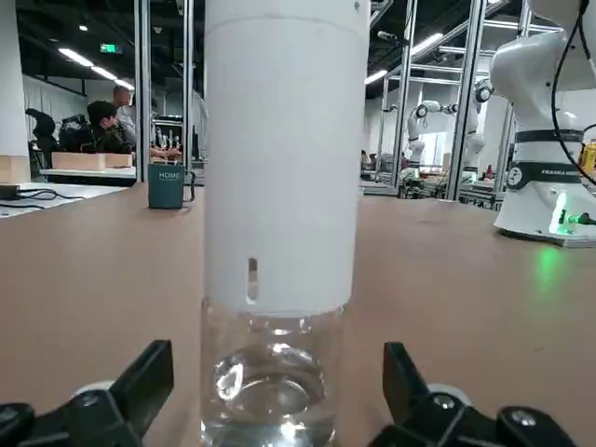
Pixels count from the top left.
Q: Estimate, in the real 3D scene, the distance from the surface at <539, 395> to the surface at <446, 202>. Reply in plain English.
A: About 48.2 inches apart.
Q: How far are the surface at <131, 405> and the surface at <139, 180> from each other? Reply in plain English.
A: Approximately 51.4 inches.
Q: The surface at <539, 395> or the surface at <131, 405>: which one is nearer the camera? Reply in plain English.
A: It looks like the surface at <131, 405> is nearer.
